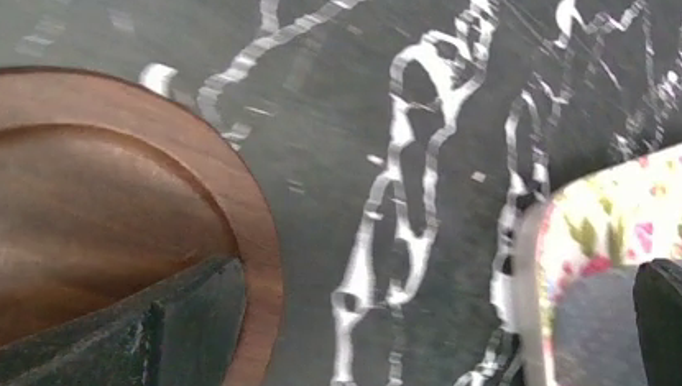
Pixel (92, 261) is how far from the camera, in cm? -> approx. 14.7 cm
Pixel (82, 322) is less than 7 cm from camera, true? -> no
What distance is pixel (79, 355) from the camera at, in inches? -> approx. 3.8 in
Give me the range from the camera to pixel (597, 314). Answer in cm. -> approx. 21.3 cm
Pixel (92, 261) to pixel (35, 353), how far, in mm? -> approx. 49 mm
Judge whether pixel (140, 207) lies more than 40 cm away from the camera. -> no
